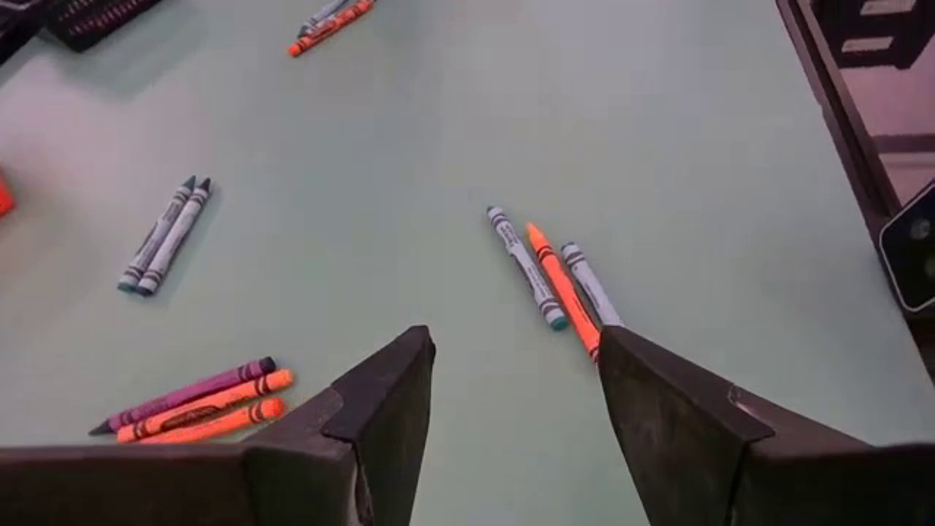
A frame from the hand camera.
[INFO] lateral correction for the trio at pixel (554, 275): Right.
[INFO] the trio at pixel (554, 275) ahead of fingertips along the approach axis: 12.3 cm.
